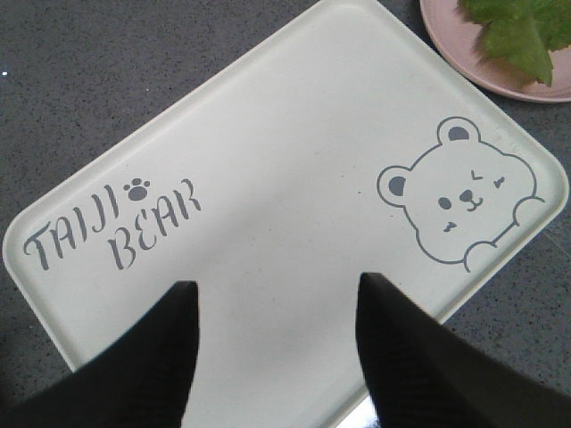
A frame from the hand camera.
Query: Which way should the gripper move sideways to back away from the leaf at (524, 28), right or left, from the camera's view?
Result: Left.
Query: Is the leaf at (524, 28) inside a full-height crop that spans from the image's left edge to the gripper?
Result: No.
